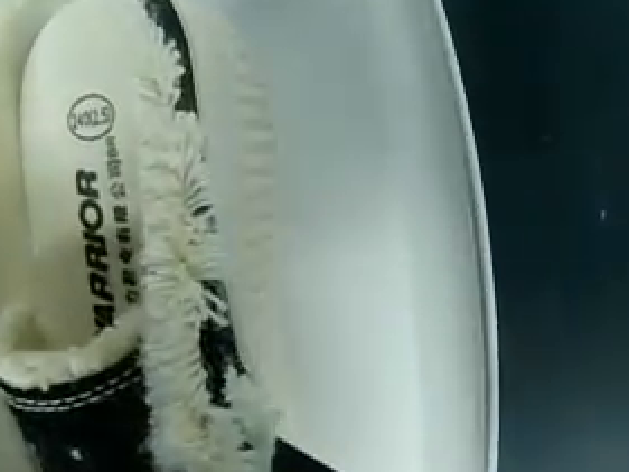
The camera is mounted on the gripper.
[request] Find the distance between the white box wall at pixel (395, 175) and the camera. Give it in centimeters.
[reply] 20.8
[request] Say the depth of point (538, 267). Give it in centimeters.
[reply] 20.3
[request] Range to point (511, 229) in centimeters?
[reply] 20.4
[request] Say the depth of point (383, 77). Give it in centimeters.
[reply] 20.8
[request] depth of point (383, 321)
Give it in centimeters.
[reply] 21.0
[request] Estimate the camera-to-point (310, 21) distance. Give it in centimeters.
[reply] 21.0
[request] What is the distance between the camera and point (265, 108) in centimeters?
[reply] 21.0
